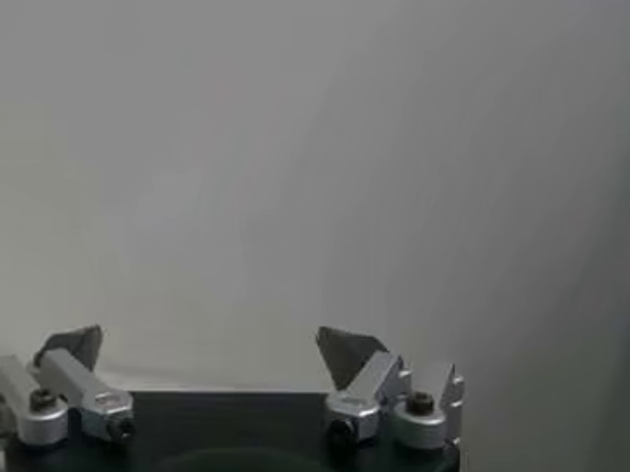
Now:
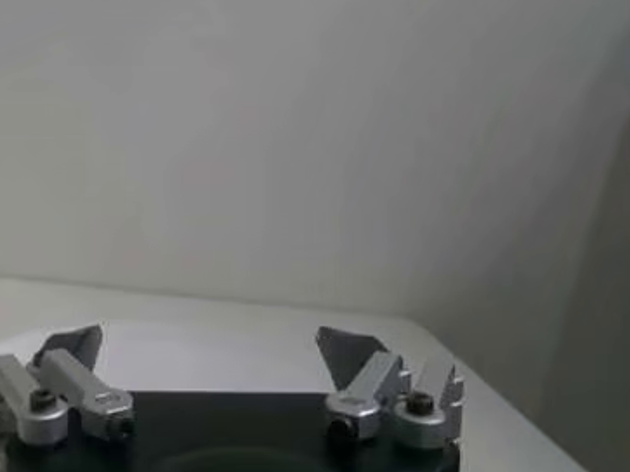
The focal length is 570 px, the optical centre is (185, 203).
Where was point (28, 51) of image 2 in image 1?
[9, 121]
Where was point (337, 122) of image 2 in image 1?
[330, 197]
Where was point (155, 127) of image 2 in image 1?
[136, 200]
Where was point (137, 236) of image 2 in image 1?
[119, 312]
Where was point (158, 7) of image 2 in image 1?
[139, 77]
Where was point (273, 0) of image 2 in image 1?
[259, 69]
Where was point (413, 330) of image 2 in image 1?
hidden
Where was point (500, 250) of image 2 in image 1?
[519, 339]
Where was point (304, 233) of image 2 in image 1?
[296, 314]
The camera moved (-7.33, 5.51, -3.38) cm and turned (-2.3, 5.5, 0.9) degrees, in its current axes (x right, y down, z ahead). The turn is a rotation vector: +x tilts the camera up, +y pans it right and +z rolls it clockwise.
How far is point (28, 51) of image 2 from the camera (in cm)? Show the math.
Same point in image 1: (9, 121)
Lens distortion: small
Corrected for the turn = (9, 121) rotated by (2.3, -5.5, -0.9) degrees = (-56, 97)
Disparity in x = -56 - 28 = -84 px
Pixels from centre = -56 - 185 = -241 px
Depth = (focal length · move right - pixels from centre · move ahead) / disparity = (570 · (-7.33) - (-241) · (-3.38)) / (-84) = (-4178.1 - 814.58) / (-84) = -4992.68 / (-84) = 59.4 cm
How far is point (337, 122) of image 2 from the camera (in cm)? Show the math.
Same point in image 1: (330, 197)
Lens distortion: small
Corrected for the turn = (330, 197) rotated by (2.3, -5.5, -0.9) degrees = (273, 173)
Disparity in x = 273 - 337 = -64 px
Pixels from centre = 273 - 185 = 88 px
Depth = (focal length · move right - pixels from centre · move ahead) / disparity = (570 · (-7.33) - 88 · (-3.38)) / (-64) = (-4178.1 - (-297.44)) / (-64) = -3880.66 / (-64) = 60.6 cm
